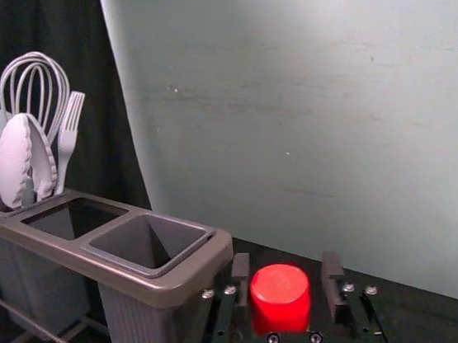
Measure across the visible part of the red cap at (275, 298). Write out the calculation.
True size ≈ 2.6 cm
Endpoints: (250, 300), (310, 296)
Apparent size = √((310 − 250)² + (300 − 296)²) = 60 px
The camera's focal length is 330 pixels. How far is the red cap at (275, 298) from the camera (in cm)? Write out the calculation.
Distance = focal length × true size ÷ apparent size = 330 × 2.6 ÷ 60 = 14.3 cm
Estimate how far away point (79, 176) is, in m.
0.912
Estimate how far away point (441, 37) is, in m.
0.550
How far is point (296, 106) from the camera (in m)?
0.715
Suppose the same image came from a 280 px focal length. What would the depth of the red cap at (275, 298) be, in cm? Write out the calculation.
Distance = focal length × true size ÷ apparent size = 280 × 2.6 ÷ 60 = 12.1 cm
